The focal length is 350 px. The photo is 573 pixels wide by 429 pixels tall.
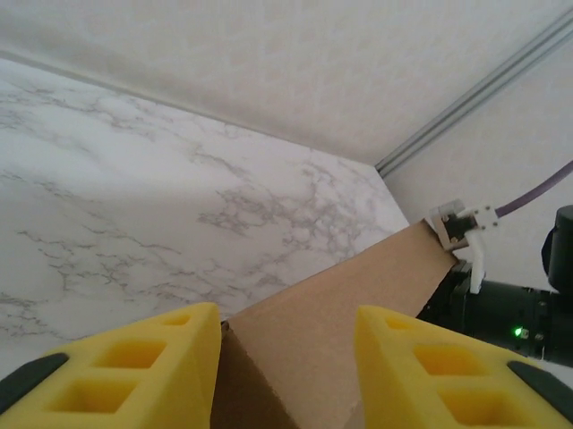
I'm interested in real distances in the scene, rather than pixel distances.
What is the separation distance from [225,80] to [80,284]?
0.330 metres

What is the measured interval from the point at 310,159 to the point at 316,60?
0.174 metres

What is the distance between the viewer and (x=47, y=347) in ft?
0.712

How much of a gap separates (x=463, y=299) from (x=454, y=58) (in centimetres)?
51.8

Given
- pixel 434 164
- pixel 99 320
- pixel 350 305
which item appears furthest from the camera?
pixel 434 164

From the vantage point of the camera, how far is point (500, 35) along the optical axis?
0.616m

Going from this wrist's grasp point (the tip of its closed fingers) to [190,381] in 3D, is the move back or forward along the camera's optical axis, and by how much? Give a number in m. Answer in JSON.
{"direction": "back", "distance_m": 0.026}

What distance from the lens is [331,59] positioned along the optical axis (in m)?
0.513

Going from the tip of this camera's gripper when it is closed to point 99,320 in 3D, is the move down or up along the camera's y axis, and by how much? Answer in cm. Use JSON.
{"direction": "down", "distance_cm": 4.6}

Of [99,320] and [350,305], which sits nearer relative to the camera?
[350,305]

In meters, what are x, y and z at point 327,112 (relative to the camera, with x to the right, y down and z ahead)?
(0.075, -0.180, 0.624)

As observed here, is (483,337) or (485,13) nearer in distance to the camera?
(483,337)

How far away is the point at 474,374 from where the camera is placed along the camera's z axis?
0.205 ft

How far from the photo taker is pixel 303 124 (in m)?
0.630

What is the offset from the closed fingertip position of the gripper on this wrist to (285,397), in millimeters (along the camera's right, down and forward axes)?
(-1, 29, 16)

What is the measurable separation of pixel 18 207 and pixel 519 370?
11.98 inches

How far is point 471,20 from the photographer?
0.550 meters

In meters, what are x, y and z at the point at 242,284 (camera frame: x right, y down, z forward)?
(-0.043, 0.072, 0.353)

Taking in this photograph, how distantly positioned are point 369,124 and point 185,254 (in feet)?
1.698

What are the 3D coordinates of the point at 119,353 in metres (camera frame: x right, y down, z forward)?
(-0.033, 0.028, 0.070)

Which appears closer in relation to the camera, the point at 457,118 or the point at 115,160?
the point at 115,160

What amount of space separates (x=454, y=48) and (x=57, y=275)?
66.1cm

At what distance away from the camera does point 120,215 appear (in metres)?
0.305

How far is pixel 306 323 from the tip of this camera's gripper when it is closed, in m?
0.053

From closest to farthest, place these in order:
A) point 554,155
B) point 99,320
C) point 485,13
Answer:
point 99,320, point 485,13, point 554,155

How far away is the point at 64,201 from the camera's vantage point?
0.910ft

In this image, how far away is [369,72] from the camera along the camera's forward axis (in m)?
0.572
